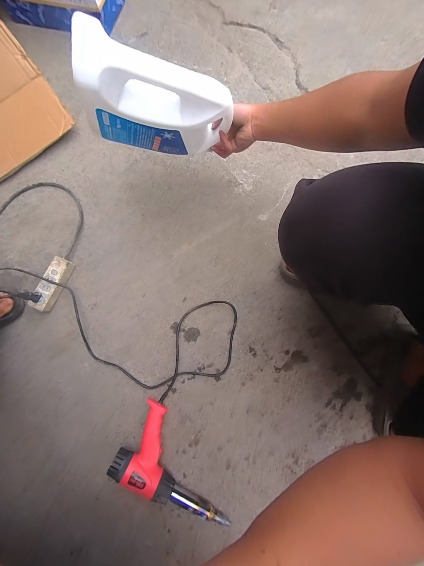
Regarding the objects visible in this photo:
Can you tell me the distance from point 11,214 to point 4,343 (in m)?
0.388

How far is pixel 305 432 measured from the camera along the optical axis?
546 mm

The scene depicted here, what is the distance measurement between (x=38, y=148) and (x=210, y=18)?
0.833 meters

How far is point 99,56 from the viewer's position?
1.064 feet

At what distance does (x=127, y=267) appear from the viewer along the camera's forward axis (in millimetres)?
648

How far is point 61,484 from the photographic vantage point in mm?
519

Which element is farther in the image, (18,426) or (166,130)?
(18,426)

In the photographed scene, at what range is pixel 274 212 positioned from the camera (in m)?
0.676

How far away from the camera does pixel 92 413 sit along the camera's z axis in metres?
0.569

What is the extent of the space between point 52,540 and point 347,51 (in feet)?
5.672

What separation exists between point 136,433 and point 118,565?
0.707 feet

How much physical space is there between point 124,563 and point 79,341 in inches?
18.48

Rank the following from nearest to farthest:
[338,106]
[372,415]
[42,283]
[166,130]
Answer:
[338,106] → [166,130] → [372,415] → [42,283]

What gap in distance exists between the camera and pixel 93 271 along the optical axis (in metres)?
0.650

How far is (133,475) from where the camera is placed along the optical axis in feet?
1.590

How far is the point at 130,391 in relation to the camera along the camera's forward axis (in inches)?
22.91

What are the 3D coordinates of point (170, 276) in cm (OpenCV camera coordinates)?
(-11.9, -1.9, 64.0)

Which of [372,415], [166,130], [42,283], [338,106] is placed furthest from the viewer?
[42,283]

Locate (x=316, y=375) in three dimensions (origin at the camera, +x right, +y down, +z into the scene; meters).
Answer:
(0.267, 0.237, 0.571)

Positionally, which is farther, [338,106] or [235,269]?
[235,269]

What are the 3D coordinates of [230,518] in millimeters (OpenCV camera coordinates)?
(40, 524, 496)

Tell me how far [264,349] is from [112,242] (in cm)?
52.9

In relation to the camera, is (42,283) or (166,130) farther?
(42,283)
